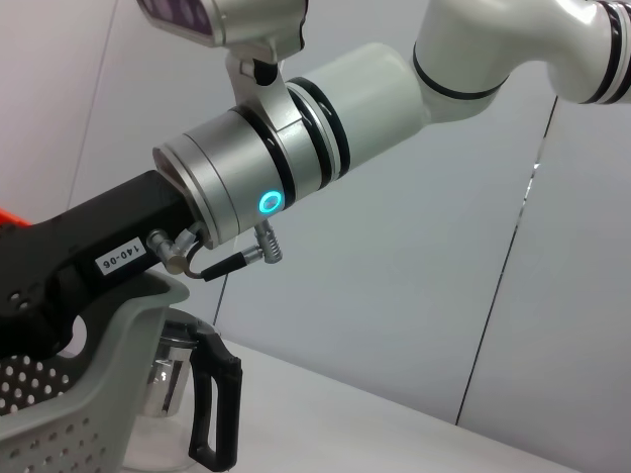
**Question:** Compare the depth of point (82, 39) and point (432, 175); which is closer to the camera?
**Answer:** point (82, 39)

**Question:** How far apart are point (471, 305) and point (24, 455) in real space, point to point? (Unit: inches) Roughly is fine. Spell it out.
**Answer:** twenty-eight inches

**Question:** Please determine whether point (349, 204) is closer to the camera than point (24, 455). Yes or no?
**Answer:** no

